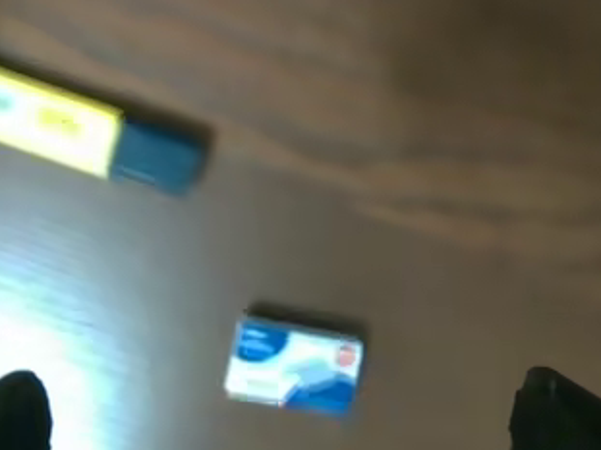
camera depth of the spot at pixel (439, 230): 274 millimetres
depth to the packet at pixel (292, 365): 260 millimetres
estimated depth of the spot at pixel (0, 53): 246 millimetres
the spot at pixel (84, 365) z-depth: 268 millimetres
